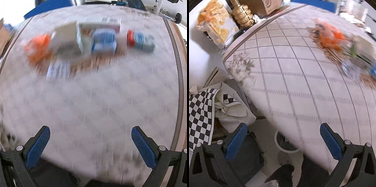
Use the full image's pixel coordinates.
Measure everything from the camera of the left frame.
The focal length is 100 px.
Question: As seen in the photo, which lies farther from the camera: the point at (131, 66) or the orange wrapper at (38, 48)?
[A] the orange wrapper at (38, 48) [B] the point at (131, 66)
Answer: A

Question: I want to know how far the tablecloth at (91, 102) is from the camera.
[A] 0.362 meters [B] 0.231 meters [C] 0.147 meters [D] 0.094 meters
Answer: B

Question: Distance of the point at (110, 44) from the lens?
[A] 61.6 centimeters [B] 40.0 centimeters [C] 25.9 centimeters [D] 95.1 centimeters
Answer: C

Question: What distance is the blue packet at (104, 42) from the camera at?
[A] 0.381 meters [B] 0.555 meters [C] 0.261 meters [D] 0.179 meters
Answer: C

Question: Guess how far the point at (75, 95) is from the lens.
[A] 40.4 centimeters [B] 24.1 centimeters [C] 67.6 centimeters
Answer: B

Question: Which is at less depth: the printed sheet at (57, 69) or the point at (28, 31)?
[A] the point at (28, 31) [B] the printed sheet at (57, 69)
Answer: B

